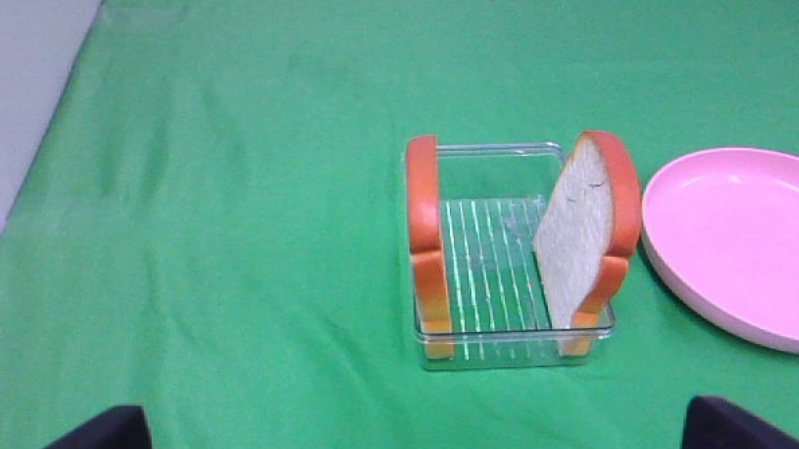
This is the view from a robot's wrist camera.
the bread slice located at (586, 238) from gripper fingertips = 0.335 m.
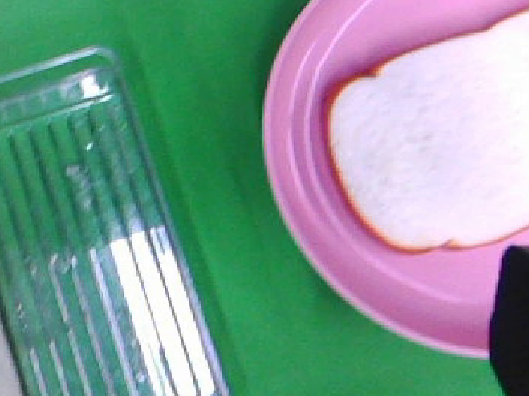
the bread slice located at (472, 140) from gripper fingertips = 0.281 m.
